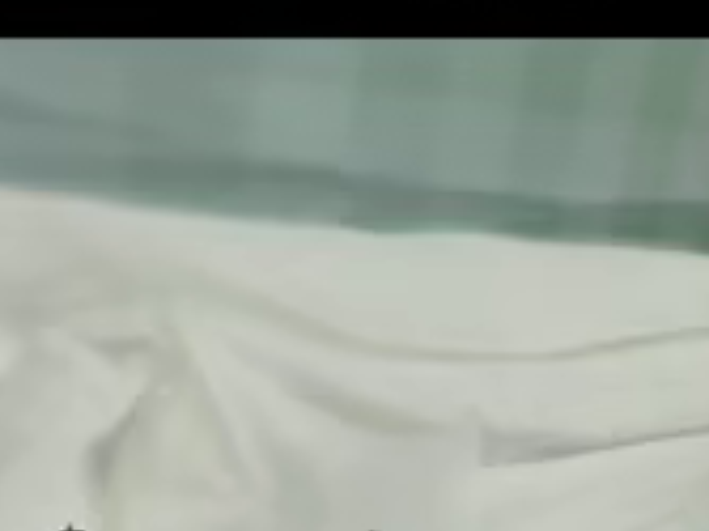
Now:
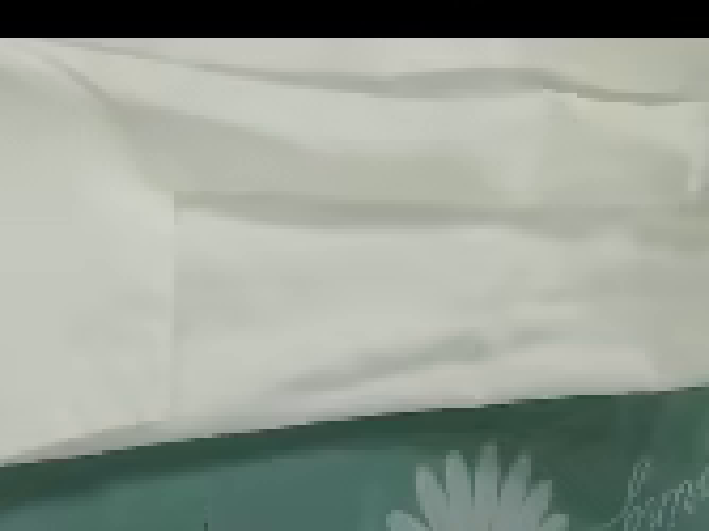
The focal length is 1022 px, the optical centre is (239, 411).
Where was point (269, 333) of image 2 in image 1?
out of view
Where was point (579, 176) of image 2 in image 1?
out of view
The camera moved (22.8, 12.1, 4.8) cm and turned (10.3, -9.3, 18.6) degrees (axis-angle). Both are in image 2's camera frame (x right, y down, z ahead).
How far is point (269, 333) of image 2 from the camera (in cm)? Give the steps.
Same point in image 1: out of view, so can't triangulate
Estimated depth ≈ 37.3 cm
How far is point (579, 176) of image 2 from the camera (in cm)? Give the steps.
Same point in image 1: out of view, so can't triangulate
Estimated depth ≈ 46.4 cm
